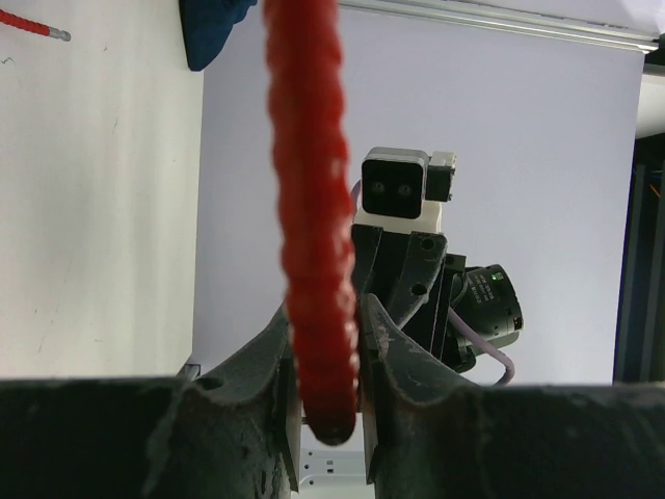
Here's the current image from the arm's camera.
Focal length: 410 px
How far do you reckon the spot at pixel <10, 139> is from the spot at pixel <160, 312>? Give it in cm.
33.6 cm
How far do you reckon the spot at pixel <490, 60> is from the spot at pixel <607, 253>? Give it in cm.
49.2 cm
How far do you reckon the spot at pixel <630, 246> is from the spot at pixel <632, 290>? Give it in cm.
23.8 cm
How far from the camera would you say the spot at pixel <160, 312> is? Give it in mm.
508 mm
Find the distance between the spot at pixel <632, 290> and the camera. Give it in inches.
80.8 in
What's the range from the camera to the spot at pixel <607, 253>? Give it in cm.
89.3 cm
